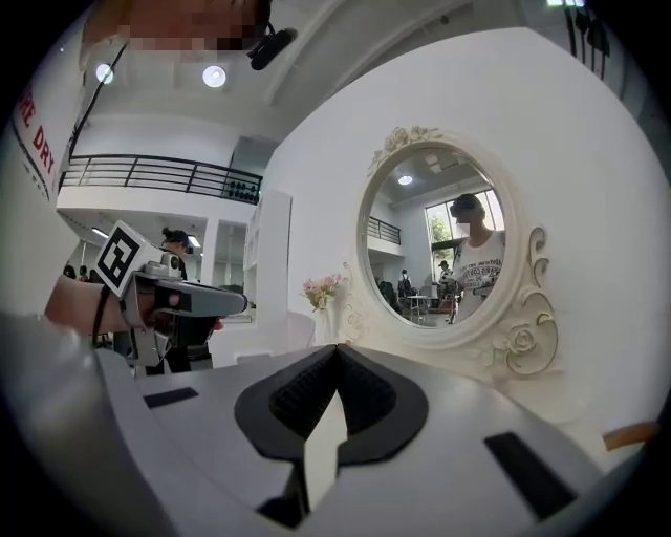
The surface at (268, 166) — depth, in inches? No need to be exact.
roughly 121in
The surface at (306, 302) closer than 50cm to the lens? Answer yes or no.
no
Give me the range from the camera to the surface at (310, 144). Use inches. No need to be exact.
roughly 46in
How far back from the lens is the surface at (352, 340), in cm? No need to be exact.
roughly 58cm
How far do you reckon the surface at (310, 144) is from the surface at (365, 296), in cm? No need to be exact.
roughly 135cm
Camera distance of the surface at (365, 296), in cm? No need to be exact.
roughly 56cm
